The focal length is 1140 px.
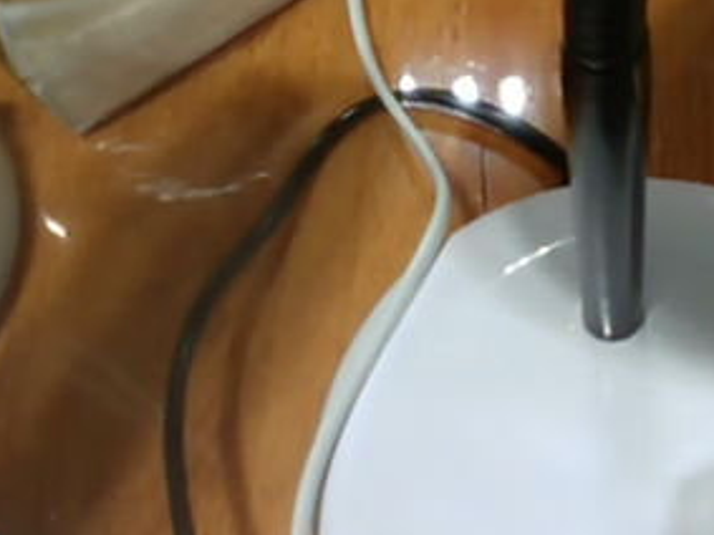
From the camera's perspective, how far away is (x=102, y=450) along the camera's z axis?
0.28 m

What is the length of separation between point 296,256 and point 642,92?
0.14 m

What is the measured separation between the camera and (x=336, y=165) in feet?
0.97

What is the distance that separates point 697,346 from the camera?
233 mm

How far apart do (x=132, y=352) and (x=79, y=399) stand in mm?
17

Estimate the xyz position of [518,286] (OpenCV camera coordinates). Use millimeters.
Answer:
(35, 4, 246)

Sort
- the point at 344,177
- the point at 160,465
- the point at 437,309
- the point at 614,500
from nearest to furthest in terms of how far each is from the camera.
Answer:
the point at 614,500, the point at 437,309, the point at 160,465, the point at 344,177

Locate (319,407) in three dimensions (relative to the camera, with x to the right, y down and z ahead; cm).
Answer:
(-0.9, 3.3, 27.3)

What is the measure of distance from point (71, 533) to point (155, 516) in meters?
0.02

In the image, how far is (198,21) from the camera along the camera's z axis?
0.989 feet

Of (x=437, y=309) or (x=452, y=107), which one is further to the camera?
(x=452, y=107)

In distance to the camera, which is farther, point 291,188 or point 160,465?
point 291,188

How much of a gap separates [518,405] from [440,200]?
0.05 metres

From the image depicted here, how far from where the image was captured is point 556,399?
23.4cm

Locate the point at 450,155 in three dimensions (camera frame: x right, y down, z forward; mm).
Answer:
(24, -29, 291)

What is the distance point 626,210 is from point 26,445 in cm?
16.6

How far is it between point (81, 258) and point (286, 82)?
2.76 inches

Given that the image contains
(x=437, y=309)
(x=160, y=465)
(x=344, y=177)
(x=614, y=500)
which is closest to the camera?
(x=614, y=500)

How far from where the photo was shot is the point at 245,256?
0.916ft

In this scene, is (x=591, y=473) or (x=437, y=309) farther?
(x=437, y=309)

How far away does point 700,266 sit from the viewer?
24.1 centimetres

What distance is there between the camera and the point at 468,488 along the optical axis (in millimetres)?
231

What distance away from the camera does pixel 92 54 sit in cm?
29.1
